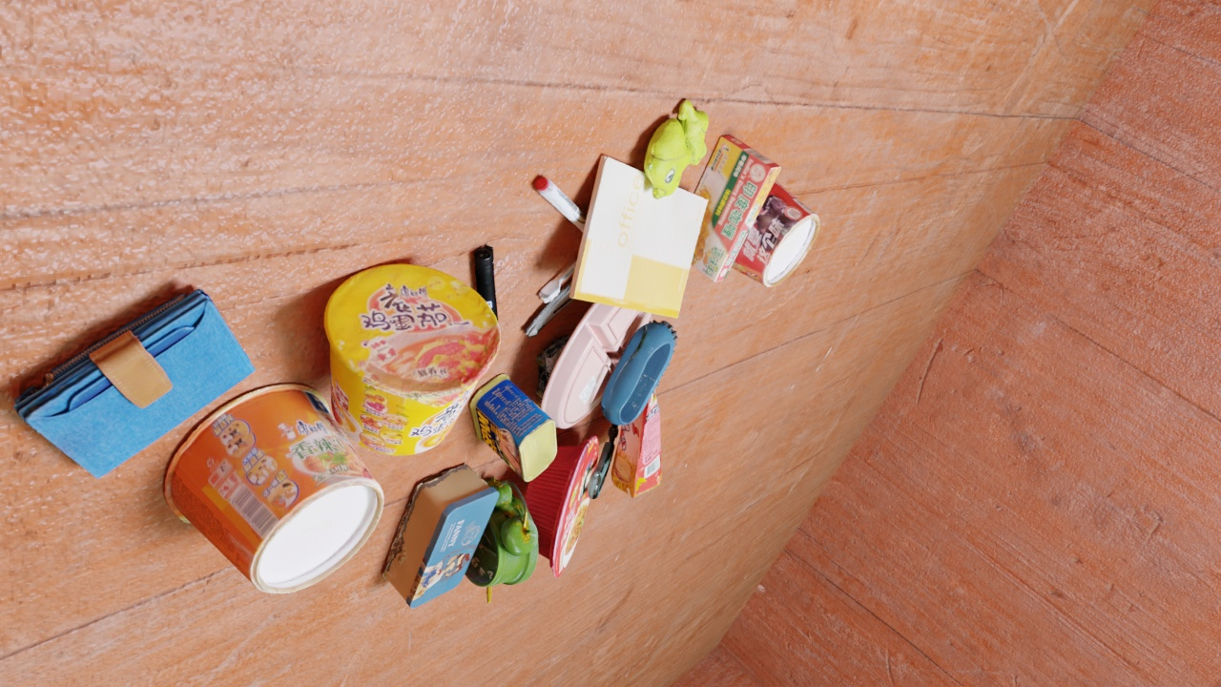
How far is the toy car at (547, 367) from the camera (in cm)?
103.8
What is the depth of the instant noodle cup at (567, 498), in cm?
116.0
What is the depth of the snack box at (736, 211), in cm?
103.9
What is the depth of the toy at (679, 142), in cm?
91.3
